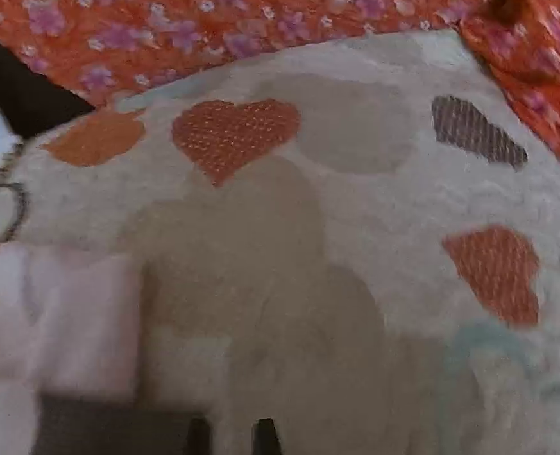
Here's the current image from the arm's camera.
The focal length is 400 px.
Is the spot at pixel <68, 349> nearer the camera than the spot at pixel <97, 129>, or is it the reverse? spot at pixel <68, 349>
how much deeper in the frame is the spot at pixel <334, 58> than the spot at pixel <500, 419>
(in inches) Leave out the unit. 7.4
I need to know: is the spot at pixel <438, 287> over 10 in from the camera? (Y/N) N.
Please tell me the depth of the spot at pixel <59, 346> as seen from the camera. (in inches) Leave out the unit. 5.3
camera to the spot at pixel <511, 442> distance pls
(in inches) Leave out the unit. 5.0
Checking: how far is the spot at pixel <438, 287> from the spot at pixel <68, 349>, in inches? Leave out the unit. 6.5
